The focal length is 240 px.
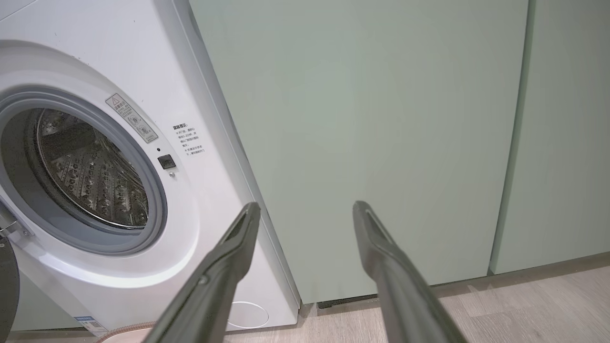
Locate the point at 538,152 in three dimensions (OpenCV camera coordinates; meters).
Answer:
(0.380, -0.065, 0.368)

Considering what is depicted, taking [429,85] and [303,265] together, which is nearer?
[429,85]

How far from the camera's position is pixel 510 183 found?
1.304 ft

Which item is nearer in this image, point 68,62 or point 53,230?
point 68,62

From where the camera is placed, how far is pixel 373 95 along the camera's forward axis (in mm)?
329

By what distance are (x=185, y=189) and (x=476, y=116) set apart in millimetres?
486

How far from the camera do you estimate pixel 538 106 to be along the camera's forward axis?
333 millimetres

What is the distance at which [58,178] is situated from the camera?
0.517m

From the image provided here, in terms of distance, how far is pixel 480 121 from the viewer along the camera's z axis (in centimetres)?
34.7

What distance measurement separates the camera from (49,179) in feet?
1.630

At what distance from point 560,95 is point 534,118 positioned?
44mm

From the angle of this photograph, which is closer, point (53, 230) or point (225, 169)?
point (225, 169)

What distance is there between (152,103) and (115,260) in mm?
397

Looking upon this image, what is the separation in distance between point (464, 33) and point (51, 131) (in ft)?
2.586

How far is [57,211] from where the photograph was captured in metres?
0.496

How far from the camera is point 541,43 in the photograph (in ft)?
0.961

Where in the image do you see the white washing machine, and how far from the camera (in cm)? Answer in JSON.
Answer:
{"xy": [200, 95], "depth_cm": 32.7}

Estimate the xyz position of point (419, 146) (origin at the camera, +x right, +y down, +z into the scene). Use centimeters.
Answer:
(17.7, -7.1, 36.7)
